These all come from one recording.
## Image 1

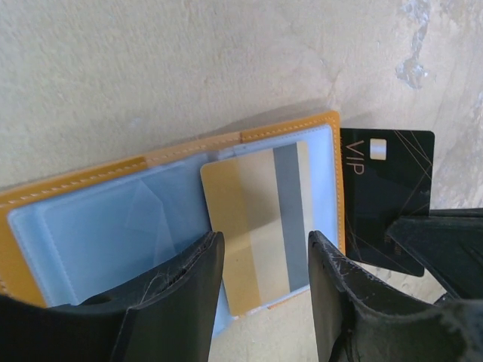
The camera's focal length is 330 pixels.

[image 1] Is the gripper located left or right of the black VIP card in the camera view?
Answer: left
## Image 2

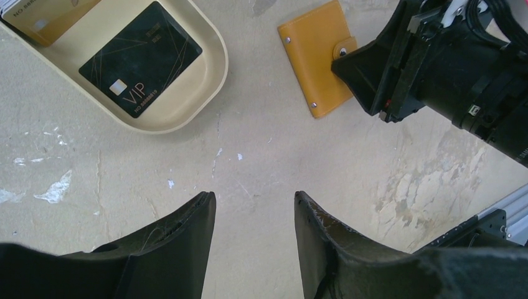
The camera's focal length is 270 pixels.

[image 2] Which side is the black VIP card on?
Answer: left
